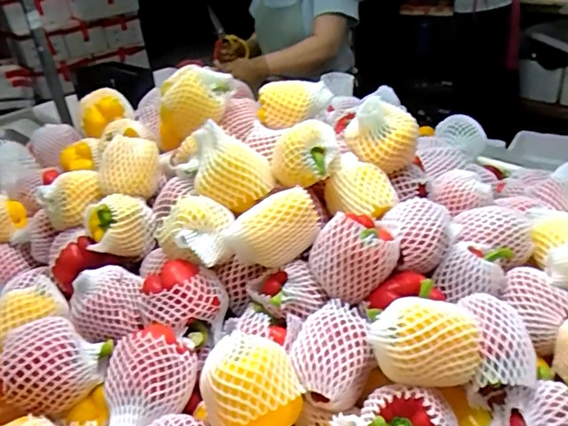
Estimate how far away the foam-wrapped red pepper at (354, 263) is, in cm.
63.0
